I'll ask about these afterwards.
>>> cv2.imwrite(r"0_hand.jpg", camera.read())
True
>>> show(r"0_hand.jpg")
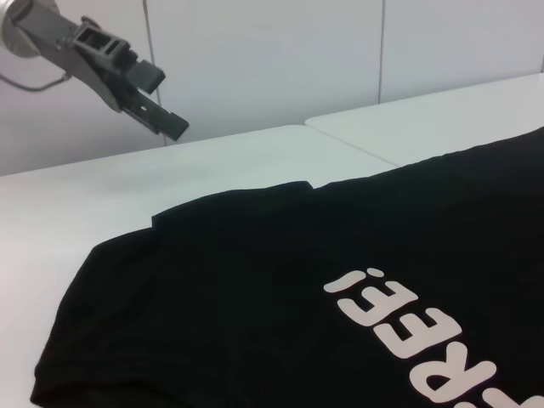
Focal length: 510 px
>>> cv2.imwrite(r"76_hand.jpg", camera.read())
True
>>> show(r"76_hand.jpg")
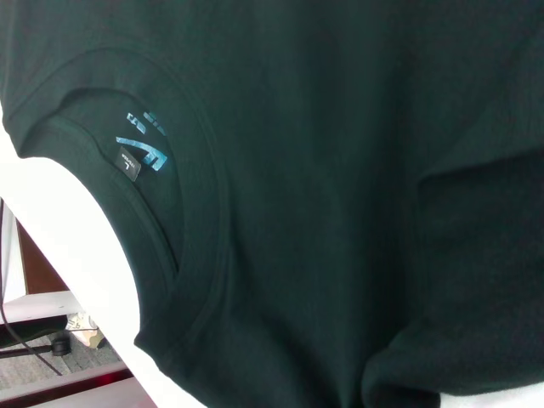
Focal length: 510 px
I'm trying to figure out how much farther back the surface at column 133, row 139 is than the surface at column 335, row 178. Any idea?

Taking the surface at column 335, row 178 as the reference, the surface at column 133, row 139 is farther away by 68 mm.

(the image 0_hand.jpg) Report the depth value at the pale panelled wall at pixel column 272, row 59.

The photo places the pale panelled wall at pixel column 272, row 59 at a depth of 794 mm.

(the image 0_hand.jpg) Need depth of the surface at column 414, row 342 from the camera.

The depth of the surface at column 414, row 342 is 339 mm.

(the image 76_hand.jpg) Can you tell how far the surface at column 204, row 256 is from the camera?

Relative to the camera, the surface at column 204, row 256 sits at a depth of 262 mm.

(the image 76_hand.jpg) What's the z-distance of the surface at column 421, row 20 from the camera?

The range from the camera to the surface at column 421, row 20 is 207 mm.

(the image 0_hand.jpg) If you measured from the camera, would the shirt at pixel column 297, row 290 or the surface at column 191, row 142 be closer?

Comparing the shirt at pixel column 297, row 290 and the surface at column 191, row 142, the smaller distance from the camera belongs to the shirt at pixel column 297, row 290.

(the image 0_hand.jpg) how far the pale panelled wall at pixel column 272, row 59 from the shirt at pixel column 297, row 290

Going straight from the pale panelled wall at pixel column 272, row 59 to the shirt at pixel column 297, row 290 covers 490 mm.

